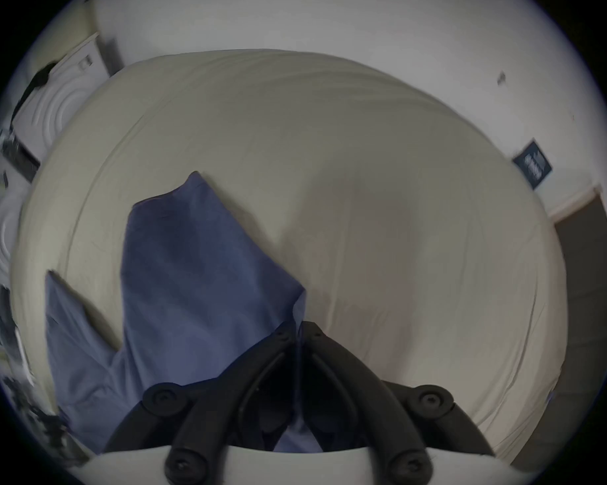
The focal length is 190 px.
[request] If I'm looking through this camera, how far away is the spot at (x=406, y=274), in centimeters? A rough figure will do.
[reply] The camera is 14cm from the spot at (x=406, y=274).
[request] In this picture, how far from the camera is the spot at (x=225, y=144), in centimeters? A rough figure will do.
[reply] 17cm.
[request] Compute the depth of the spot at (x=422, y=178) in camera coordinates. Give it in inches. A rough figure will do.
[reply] Depth: 7in.
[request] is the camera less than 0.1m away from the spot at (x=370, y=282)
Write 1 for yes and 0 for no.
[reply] 0
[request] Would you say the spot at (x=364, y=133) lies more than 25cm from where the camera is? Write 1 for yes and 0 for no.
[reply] 0
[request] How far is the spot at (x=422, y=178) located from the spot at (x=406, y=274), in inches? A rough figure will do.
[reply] It's about 4in.
